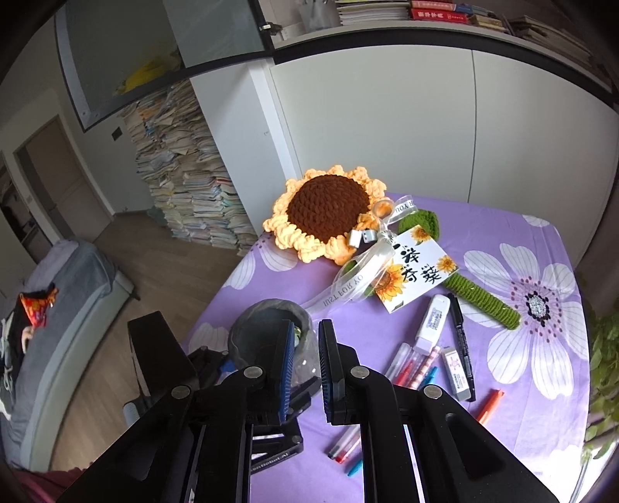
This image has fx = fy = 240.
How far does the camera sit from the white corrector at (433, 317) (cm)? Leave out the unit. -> 23.5
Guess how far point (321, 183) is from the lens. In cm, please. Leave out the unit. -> 35.3
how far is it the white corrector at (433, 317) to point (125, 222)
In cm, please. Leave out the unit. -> 326.7
